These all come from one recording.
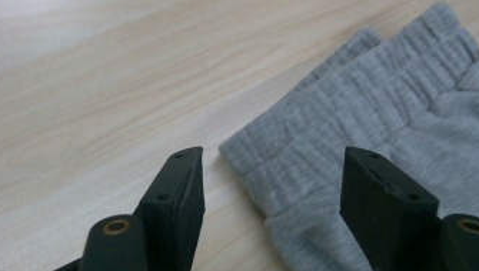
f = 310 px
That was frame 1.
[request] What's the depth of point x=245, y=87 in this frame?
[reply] Its depth is about 18.6 centimeters.
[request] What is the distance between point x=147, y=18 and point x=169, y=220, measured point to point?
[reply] Roughly 15.6 centimeters.
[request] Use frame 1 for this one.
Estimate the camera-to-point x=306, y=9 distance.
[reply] 21.3 centimeters from the camera.
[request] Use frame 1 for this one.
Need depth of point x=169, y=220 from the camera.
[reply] 7.0 centimeters.
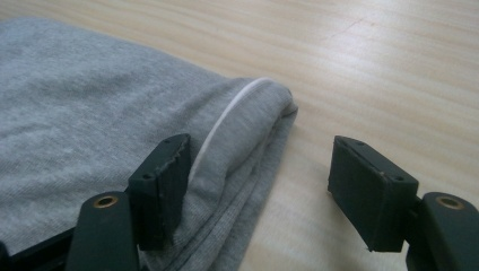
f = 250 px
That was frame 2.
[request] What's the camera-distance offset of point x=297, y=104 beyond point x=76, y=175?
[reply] Estimated 4.2 centimeters.
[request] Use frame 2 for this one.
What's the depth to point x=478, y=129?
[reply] Close to 12.2 centimeters.
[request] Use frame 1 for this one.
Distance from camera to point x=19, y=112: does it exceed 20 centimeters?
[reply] No
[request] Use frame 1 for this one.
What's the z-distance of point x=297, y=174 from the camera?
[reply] Its depth is about 16.1 centimeters.
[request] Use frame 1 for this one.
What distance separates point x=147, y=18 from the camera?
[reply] The depth is 19.1 centimeters.
